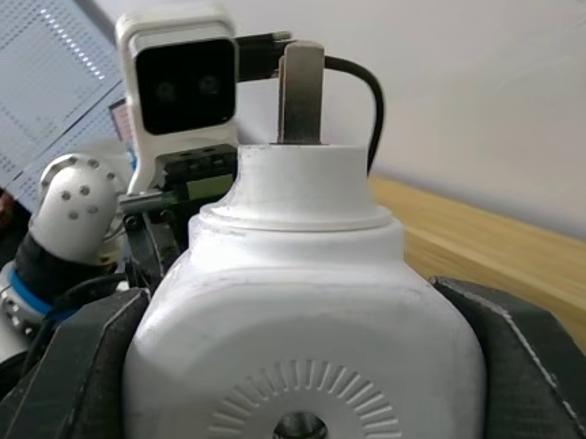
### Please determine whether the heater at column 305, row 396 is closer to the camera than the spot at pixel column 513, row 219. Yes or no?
Yes

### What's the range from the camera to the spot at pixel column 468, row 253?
49.5 centimetres

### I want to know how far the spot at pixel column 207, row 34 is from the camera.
21.2 centimetres

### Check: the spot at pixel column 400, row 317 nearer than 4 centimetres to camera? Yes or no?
No

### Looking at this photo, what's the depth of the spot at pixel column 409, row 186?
63.0 centimetres

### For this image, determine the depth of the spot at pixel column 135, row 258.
17.3 centimetres

